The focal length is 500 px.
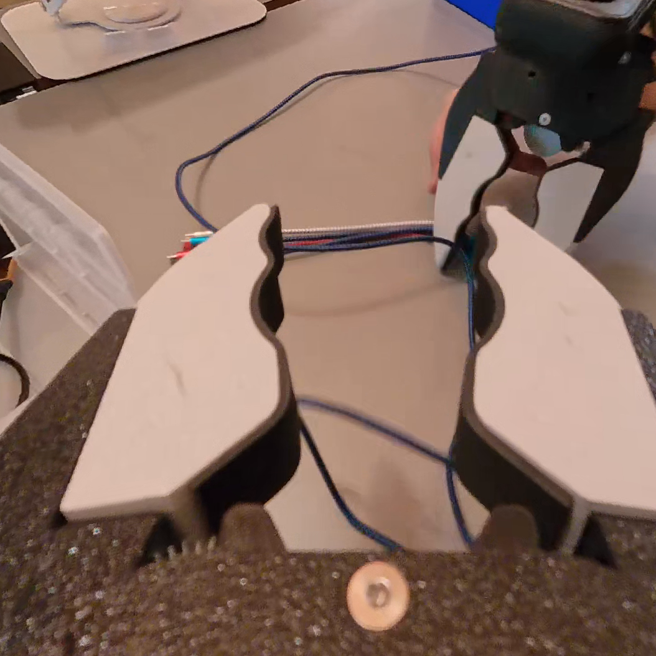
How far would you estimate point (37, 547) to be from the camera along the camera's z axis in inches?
2.56

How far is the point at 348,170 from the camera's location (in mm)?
360

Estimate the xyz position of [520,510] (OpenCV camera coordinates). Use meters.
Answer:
(0.023, 0.021, 0.061)

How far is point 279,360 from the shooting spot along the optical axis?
83mm

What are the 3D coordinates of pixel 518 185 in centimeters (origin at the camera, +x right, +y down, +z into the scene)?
(14.3, -10.8, 34.5)

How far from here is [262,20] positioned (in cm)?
48.7

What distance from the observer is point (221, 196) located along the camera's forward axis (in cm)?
35.2

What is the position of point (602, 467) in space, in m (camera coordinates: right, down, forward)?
(0.036, 0.017, 0.065)

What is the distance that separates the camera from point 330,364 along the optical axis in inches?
10.98

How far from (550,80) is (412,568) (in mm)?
238

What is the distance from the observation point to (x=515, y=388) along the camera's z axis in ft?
0.246

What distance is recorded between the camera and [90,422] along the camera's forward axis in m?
0.077

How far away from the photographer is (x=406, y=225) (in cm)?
32.7
